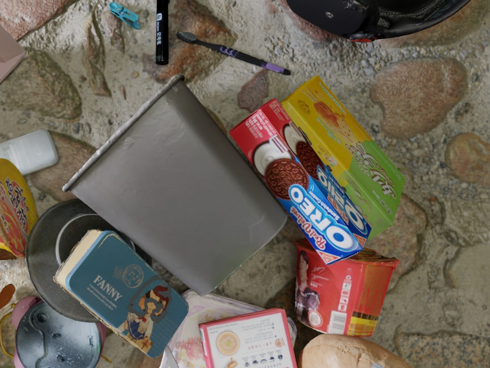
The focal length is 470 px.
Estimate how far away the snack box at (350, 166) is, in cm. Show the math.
Edges: (301, 83), (393, 223)
Physical span ≈ 23.3 cm
Span in the image = √((393 − 301)² + (223 − 83)²) = 168 px
Distance from the camera = focal length × physical span ÷ span in the image = 470 × 23.3 ÷ 168 = 65.2 cm
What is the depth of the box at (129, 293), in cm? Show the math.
Edges: (74, 247), (173, 335)
Physical span ≈ 16.5 cm
Span in the image = √((173 − 74)² + (335 − 247)²) = 132 px
Distance from the camera = focal length × physical span ÷ span in the image = 470 × 16.5 ÷ 132 = 58.8 cm
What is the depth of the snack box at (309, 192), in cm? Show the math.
Edges: (251, 114), (354, 255)
Physical span ≈ 21.3 cm
Span in the image = √((354 − 251)² + (255 − 114)²) = 175 px
Distance from the camera = focal length × physical span ÷ span in the image = 470 × 21.3 ÷ 175 = 57.2 cm
